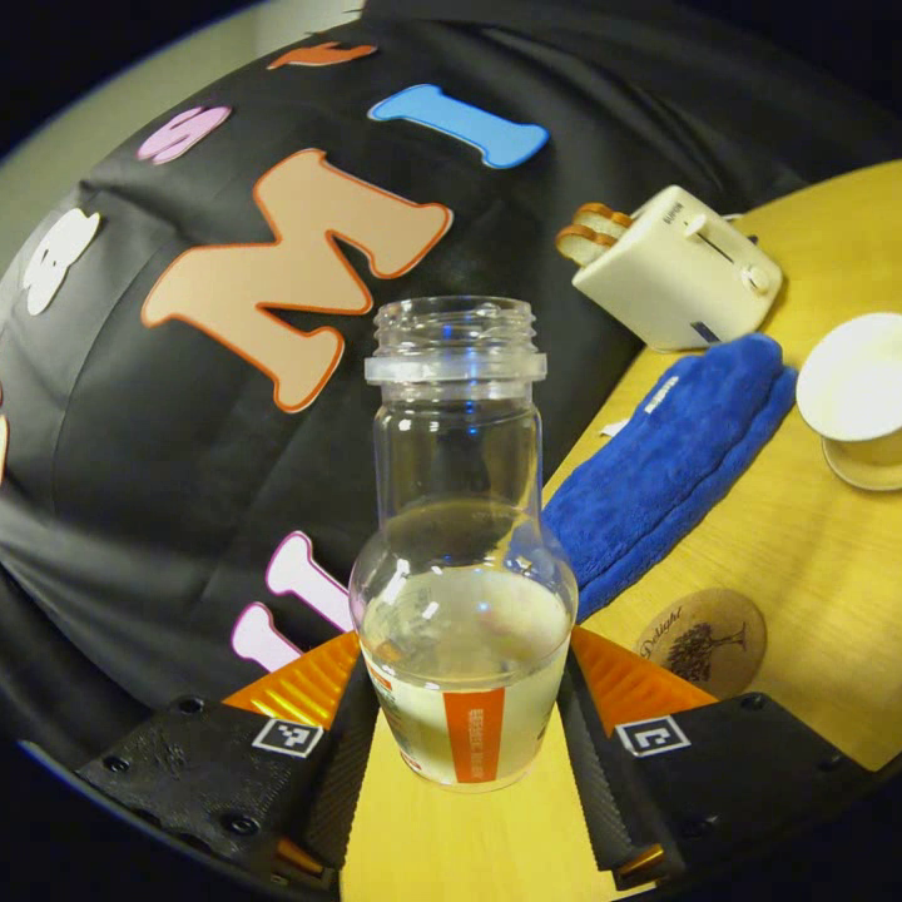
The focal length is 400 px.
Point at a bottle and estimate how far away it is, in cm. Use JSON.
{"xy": [462, 584], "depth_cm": 8.2}
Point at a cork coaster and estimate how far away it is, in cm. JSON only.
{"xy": [702, 637], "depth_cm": 18.0}
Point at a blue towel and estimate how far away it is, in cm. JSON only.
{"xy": [697, 452], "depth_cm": 25.0}
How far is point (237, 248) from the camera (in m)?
0.403
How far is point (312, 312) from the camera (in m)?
0.443
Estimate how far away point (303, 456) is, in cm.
49.0
